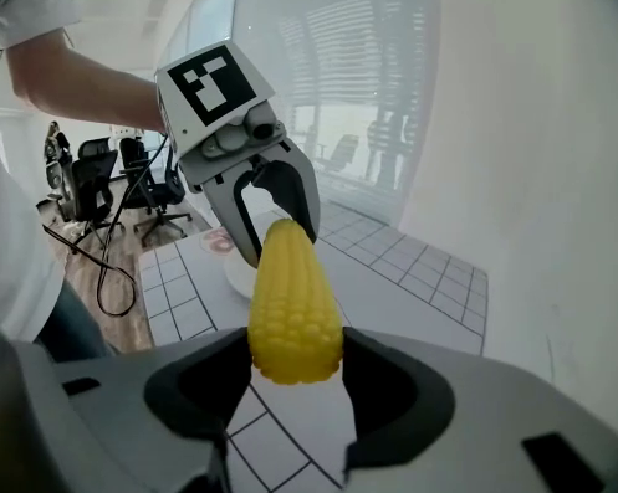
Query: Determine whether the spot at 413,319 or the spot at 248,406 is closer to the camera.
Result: the spot at 248,406
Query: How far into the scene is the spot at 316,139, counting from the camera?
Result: 24.6 in
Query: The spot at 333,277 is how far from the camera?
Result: 13.6 in
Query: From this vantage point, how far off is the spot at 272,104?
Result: 27.2 in
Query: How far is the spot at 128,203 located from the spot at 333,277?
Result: 71.7 in
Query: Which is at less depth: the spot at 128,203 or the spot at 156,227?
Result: the spot at 128,203
